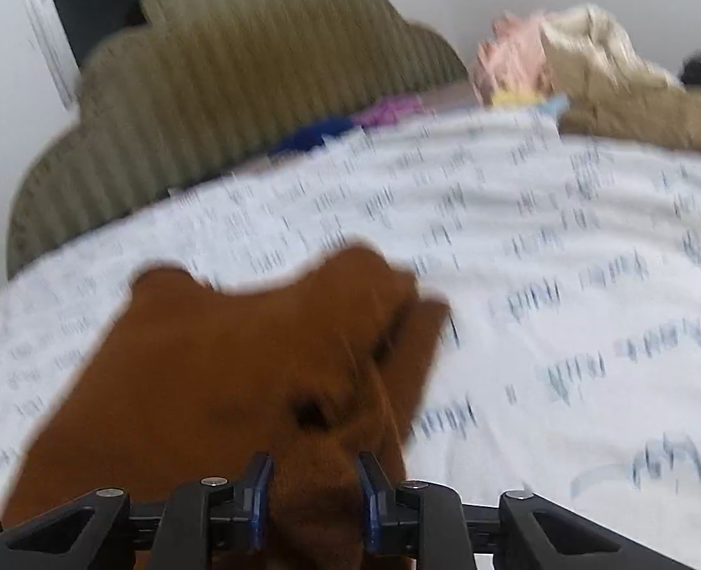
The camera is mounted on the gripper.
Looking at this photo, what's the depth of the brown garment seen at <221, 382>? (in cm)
20.9 centimetres
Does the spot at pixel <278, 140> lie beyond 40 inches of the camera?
yep
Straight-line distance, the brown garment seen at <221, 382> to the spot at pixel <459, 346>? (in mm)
121 millimetres
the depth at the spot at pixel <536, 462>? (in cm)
16.2 centimetres
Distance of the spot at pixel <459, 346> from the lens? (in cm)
24.3 centimetres
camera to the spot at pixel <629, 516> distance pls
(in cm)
12.5 centimetres
